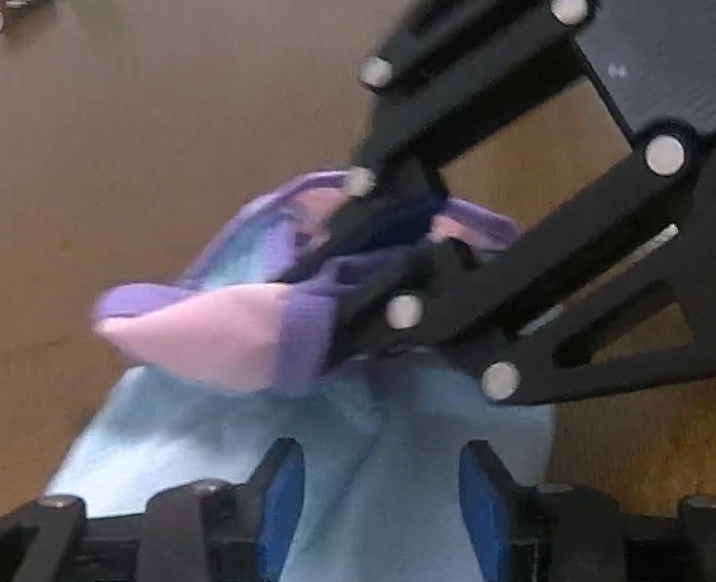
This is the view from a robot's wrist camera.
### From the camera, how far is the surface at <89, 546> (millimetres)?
91

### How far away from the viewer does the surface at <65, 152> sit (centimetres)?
38.6

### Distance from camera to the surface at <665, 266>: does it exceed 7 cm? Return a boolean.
True

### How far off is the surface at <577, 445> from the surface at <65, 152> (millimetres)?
334

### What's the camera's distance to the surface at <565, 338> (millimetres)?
119

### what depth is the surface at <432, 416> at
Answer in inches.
8.0

